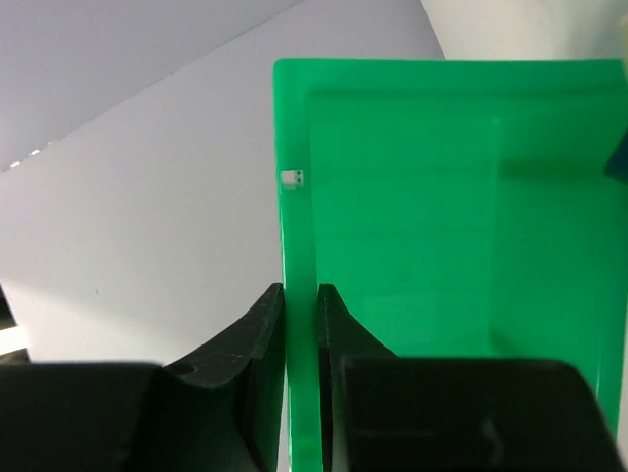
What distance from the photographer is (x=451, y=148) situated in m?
0.18

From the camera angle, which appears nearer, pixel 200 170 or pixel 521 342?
pixel 521 342

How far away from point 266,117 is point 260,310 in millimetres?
500

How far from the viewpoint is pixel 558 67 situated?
4.43 inches

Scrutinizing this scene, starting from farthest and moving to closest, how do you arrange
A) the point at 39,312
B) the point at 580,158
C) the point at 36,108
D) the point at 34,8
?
the point at 39,312 > the point at 36,108 > the point at 34,8 > the point at 580,158

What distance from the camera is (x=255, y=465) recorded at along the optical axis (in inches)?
3.24

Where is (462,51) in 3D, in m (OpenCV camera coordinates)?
(0.146, -0.182, 0.393)

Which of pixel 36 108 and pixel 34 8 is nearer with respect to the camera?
pixel 34 8

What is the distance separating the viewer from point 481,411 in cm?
3.0

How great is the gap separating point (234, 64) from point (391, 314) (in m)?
0.48

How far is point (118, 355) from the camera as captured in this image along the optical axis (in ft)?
2.21

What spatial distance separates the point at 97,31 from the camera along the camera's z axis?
0.52 meters

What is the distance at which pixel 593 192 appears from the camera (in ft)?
0.47

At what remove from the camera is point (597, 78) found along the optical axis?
113mm

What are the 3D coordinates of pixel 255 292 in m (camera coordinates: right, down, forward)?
(-0.089, 0.086, 0.612)

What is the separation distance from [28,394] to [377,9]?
1.926 feet

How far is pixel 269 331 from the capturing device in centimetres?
9.9

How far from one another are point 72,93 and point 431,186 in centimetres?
59.7

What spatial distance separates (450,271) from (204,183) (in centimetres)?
47.4

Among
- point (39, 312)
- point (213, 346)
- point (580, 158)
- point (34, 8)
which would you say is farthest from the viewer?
point (39, 312)

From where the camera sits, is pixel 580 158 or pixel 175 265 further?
pixel 175 265

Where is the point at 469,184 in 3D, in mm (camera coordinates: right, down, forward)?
(71, -24, 182)

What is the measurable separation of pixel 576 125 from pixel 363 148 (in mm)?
83
